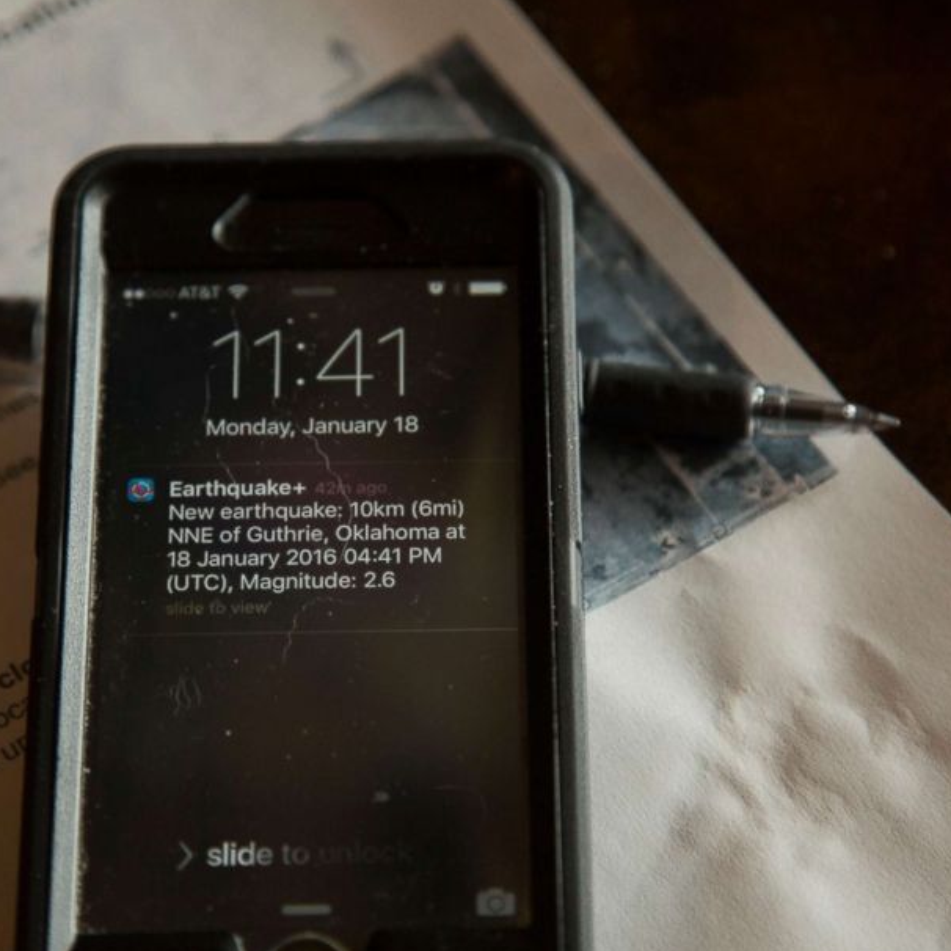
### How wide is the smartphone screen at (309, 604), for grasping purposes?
4.8 cm.

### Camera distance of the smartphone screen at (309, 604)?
24.7 cm.

